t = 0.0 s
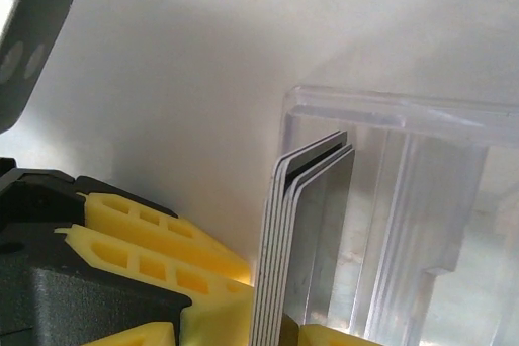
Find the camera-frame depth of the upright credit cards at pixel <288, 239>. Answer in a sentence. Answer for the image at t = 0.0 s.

The depth of the upright credit cards at pixel <288, 239> is 76 mm.

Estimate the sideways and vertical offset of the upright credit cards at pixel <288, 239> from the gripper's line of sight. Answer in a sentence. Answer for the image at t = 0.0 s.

The lateral and vertical move bringing the gripper in line with the upright credit cards at pixel <288, 239> is 10 mm to the right and 31 mm up.

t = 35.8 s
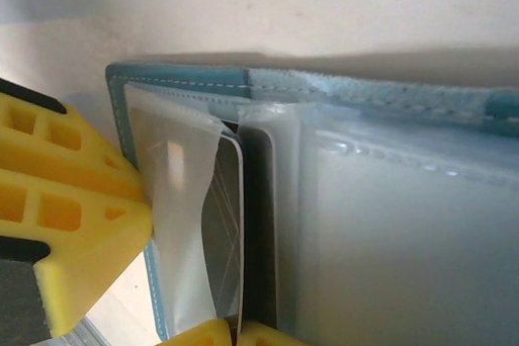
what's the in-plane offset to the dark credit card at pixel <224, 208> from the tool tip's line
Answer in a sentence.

The lateral and vertical move bringing the gripper in line with the dark credit card at pixel <224, 208> is 3 mm to the left and 30 mm up.

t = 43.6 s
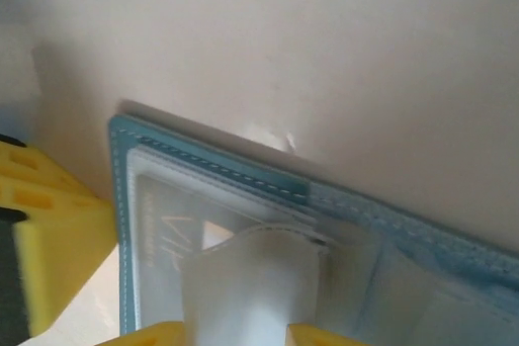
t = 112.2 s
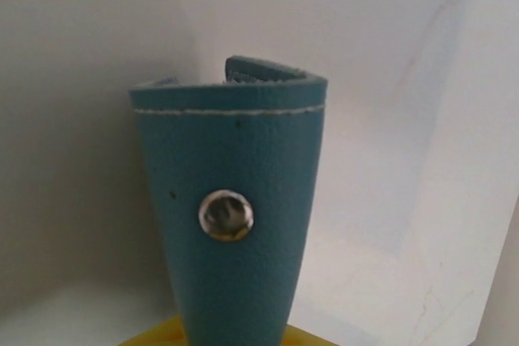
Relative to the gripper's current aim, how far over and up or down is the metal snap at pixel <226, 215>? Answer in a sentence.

Before approaching the metal snap at pixel <226, 215>, the arm must first move 2 mm to the left and 47 mm up.

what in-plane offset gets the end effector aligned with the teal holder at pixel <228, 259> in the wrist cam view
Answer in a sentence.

In the plane at right angles to the fingers, the tool must move to align with the teal holder at pixel <228, 259> by 1 mm to the left and 41 mm up.

